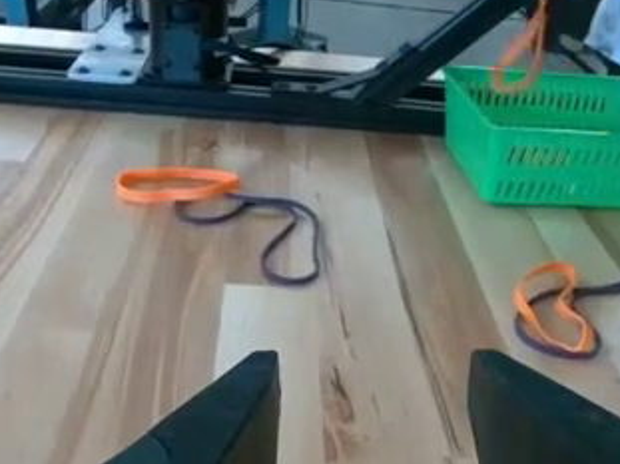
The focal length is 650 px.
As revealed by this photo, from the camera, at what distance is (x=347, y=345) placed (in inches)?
11.29

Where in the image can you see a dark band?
(284, 237)

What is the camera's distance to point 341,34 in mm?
3299

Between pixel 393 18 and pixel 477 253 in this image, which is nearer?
pixel 477 253

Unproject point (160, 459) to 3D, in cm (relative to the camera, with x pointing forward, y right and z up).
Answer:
(6.6, -1.6, -2.4)

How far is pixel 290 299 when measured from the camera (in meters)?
0.312

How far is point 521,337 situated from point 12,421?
8.68 inches

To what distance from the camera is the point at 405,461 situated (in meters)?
0.235

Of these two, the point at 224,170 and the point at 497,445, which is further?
the point at 224,170

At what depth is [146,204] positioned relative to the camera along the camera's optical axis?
0.375m

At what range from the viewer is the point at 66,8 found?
6.033 ft

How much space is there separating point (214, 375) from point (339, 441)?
59 millimetres

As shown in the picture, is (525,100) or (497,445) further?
(525,100)

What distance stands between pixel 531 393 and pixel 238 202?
1.028ft

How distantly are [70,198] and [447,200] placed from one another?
228mm

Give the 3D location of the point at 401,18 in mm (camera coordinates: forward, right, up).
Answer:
(3637, 509, 1177)

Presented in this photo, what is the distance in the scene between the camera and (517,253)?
0.367 m

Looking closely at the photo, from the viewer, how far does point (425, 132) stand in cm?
49.6
